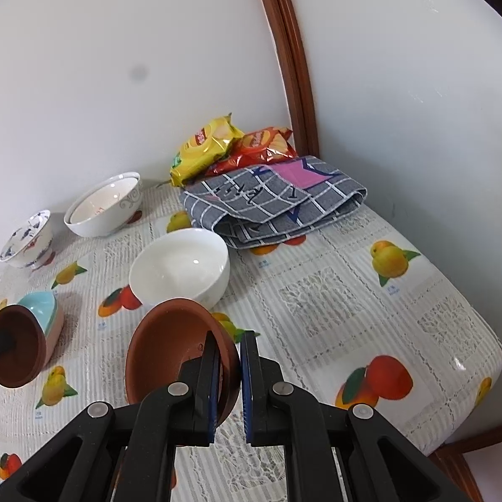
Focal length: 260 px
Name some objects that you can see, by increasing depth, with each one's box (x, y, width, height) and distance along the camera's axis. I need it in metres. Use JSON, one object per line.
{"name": "white bowl", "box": [129, 228, 101, 81], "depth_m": 0.333}
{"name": "light blue bowl", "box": [18, 291, 40, 43], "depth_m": 0.363}
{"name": "gray plaid cloth", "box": [180, 156, 186, 93], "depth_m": 0.387}
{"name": "red chip bag", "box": [204, 127, 93, 50], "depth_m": 0.461}
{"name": "yellow chip bag", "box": [170, 114, 74, 73], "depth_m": 0.467}
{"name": "white bowl", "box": [64, 172, 77, 65], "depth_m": 0.564}

